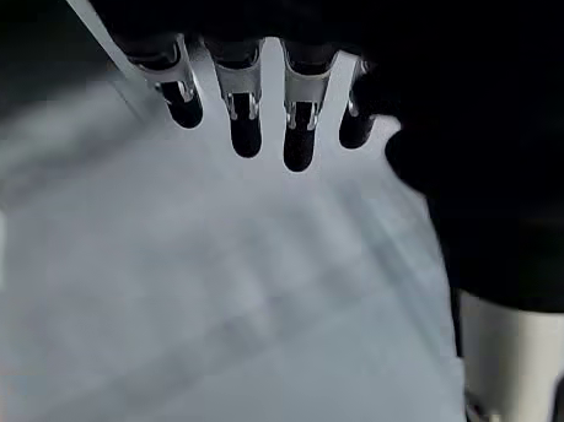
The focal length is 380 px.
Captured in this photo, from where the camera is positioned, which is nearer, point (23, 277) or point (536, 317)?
point (536, 317)

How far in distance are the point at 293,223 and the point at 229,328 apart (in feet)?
0.48

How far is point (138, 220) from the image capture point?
1.794ft

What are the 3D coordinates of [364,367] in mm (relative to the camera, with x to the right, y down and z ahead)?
(83, 160, 386)

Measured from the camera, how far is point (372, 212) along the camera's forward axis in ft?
1.54

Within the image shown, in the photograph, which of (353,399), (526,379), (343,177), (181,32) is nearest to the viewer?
(181,32)

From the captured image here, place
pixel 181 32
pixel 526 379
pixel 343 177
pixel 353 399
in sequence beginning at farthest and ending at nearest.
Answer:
1. pixel 343 177
2. pixel 353 399
3. pixel 526 379
4. pixel 181 32

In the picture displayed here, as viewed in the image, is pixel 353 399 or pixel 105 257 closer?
pixel 353 399

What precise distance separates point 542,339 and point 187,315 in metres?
0.42

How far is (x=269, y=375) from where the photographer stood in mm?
403

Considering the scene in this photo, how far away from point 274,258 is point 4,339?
36.2 centimetres

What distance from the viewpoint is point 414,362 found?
37.9 centimetres

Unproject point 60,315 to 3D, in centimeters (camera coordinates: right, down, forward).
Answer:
(-28.3, 13.5, 49.8)

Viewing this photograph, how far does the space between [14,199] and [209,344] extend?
0.43 meters

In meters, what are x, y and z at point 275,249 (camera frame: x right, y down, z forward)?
(-0.008, 0.048, 0.475)

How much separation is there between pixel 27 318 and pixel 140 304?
15.8cm

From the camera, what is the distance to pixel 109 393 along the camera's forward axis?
433mm

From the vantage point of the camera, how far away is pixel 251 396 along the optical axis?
39.7 centimetres

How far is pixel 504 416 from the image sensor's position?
0.333ft

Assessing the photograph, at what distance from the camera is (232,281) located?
1.534ft

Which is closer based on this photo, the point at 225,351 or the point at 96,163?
the point at 225,351

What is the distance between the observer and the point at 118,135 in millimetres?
646

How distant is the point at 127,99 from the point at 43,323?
34.5 cm
